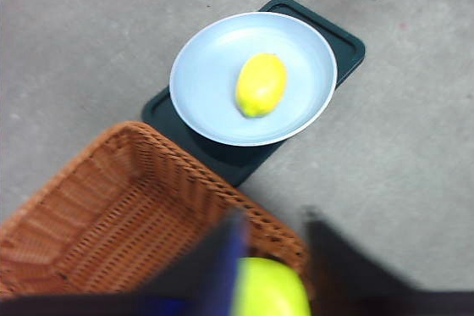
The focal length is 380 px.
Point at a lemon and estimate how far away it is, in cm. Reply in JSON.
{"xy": [260, 84], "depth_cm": 42.6}
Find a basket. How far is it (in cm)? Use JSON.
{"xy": [107, 208], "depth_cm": 41.6}
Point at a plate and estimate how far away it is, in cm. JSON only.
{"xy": [208, 99], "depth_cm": 48.0}
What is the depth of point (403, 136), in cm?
44.1
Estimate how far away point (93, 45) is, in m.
0.55
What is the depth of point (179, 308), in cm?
6.6
